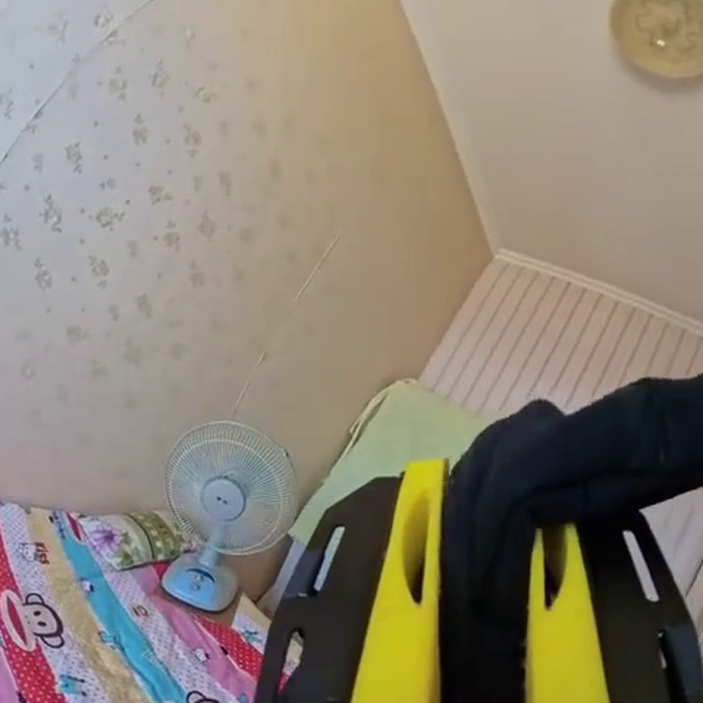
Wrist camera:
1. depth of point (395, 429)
262.2 cm
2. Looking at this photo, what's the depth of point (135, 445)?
173.8 cm
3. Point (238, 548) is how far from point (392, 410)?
142.1 cm
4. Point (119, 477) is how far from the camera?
169.0 cm
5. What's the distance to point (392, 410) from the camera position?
271.5 cm
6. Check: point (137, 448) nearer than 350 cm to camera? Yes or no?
Yes
